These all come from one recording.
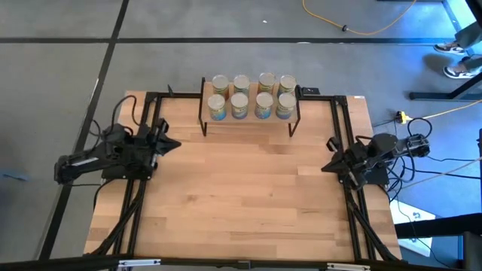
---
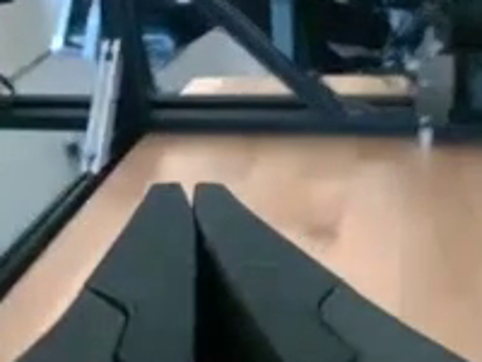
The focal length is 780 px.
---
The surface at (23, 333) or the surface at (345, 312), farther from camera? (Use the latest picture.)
the surface at (23, 333)
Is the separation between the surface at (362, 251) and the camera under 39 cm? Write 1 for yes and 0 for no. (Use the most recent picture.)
0
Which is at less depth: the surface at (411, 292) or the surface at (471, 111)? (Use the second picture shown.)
the surface at (411, 292)
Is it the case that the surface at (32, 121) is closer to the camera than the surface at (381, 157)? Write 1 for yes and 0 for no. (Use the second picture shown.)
0
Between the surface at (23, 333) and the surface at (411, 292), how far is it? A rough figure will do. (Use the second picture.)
approximately 27 cm
